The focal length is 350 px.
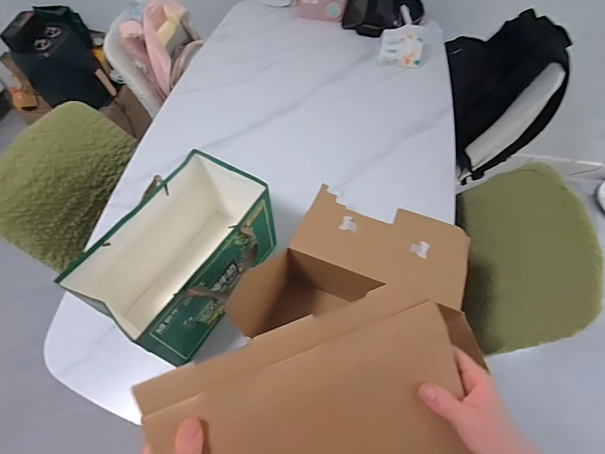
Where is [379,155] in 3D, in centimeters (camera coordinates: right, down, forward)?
(20.5, -19.1, 94.1)

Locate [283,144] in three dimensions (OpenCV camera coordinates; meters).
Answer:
(-0.054, -0.230, 0.978)

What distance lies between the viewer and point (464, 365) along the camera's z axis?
349 mm

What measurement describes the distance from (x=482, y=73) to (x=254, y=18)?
0.721m

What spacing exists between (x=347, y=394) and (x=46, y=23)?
190.7 cm

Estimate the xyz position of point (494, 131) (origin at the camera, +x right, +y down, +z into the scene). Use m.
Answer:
(0.577, -0.288, 1.058)

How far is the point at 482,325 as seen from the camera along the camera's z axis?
784 mm

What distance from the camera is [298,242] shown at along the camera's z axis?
60.6 centimetres

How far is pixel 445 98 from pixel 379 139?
0.224m

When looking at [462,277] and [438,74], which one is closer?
[462,277]

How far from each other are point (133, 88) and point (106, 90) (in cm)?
82.0

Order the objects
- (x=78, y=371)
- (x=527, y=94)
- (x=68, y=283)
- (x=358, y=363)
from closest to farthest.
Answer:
(x=358, y=363)
(x=68, y=283)
(x=78, y=371)
(x=527, y=94)

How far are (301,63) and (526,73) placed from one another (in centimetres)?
62.3

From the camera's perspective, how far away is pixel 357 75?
1.032 m

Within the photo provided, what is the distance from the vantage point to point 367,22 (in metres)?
1.133

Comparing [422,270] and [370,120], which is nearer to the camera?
[422,270]

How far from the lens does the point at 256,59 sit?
3.530ft

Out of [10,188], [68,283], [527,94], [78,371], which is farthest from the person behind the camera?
[527,94]

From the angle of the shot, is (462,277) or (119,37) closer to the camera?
(462,277)

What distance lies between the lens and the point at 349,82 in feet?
3.357

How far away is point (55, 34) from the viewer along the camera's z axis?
1.506m

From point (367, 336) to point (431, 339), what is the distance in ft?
0.195

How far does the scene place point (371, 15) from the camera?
1112 millimetres
